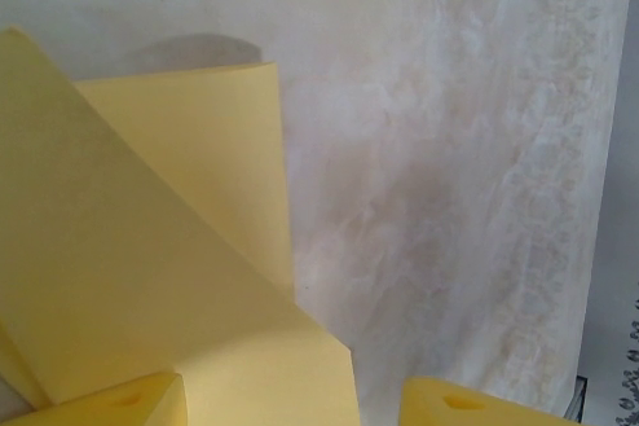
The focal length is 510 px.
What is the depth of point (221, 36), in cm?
9.6
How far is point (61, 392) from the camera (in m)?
0.08
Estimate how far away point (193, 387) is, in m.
0.09
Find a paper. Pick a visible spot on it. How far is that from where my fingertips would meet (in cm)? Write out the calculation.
Where the fingertips would meet: pixel (293, 400), depth ~ 9.4 cm
Paper: pixel (111, 288), depth ~ 7.9 cm
Ahead = object depth - fingertip depth = 7.9 - 9.4 = -1.5 cm
Right of the fingertips ~ -2.8 cm
Down from the fingertips ~ -2.3 cm
Distance = sqrt(ahead**2 + right**2 + down**2) = sqrt((-1.5)**2 + (-2.8)**2 + (-2.3)**2) = 3.9 cm
